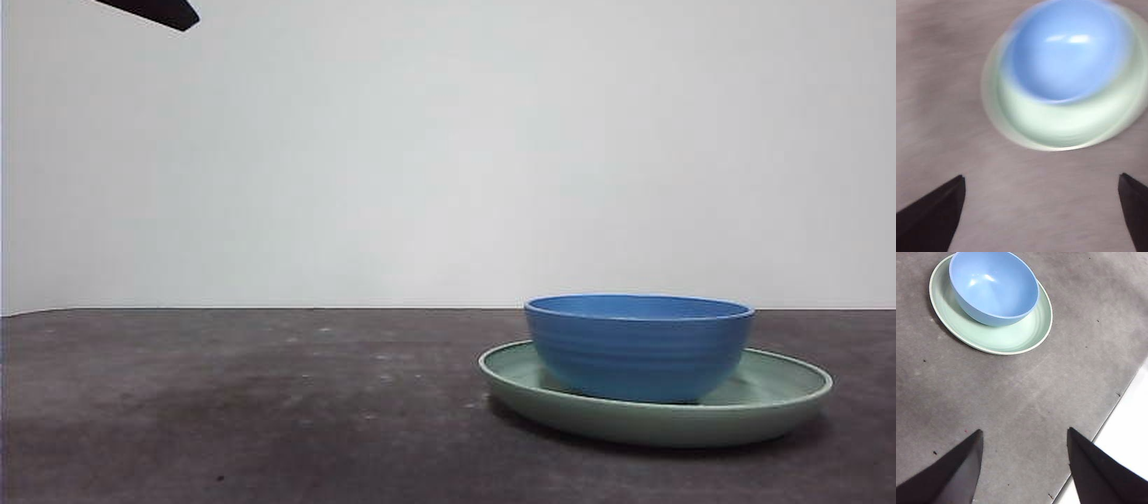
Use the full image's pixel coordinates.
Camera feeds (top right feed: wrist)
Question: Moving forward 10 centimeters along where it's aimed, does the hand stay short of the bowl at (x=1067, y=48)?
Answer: Yep

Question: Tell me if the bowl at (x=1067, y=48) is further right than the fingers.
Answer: Yep

